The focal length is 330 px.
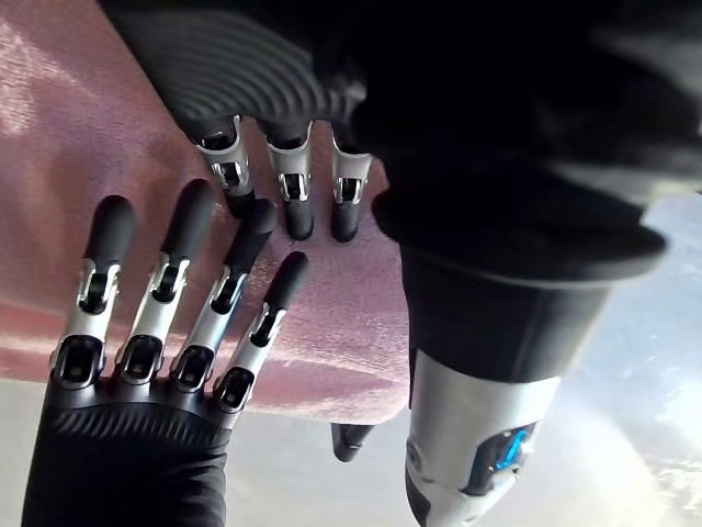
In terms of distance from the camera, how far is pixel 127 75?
0.423ft

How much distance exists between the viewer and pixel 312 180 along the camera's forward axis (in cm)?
14.3

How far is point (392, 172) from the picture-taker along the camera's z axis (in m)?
0.063

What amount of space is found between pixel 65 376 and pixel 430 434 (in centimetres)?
13.1

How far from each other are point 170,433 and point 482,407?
0.123 meters

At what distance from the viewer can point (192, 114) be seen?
91 mm

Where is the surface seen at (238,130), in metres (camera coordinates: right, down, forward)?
(-0.044, -0.052, 0.120)

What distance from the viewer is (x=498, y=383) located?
6.7 centimetres

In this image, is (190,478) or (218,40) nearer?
(218,40)

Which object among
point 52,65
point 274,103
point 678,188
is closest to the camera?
point 678,188

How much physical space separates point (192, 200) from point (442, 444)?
0.416 feet

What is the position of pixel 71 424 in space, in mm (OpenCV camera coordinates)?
(-104, 55, 118)

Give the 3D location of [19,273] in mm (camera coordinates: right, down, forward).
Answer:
(-155, 1, 149)

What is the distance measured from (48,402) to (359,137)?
14.4 centimetres

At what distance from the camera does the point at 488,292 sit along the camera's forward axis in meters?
0.063

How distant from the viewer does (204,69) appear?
0.072 m

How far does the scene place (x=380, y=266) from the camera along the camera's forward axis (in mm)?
165

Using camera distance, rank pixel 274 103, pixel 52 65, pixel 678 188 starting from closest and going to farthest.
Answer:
pixel 678 188 → pixel 274 103 → pixel 52 65

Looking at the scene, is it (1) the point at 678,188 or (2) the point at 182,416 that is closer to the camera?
(1) the point at 678,188

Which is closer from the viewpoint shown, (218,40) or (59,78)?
(218,40)

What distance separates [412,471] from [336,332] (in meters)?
0.090

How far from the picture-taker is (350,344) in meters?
0.182

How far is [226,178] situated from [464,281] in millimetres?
114
